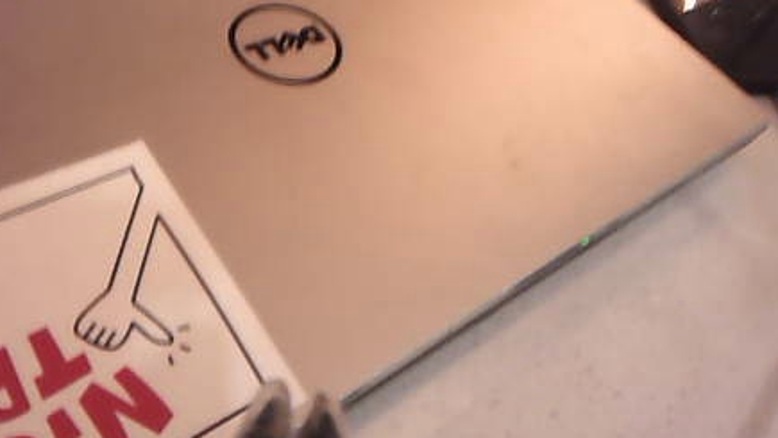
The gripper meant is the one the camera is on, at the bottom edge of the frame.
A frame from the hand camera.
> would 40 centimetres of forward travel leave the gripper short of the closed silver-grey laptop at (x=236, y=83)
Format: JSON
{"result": false}
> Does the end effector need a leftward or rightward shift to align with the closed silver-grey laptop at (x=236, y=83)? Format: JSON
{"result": "left"}
